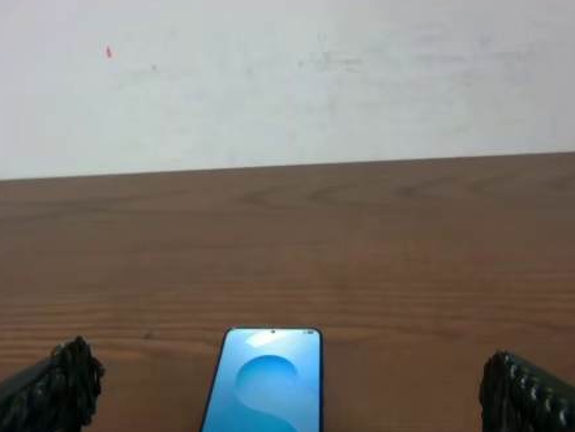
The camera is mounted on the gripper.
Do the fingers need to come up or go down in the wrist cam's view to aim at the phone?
Down

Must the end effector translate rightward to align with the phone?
No

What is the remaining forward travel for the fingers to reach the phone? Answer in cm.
11.3 cm

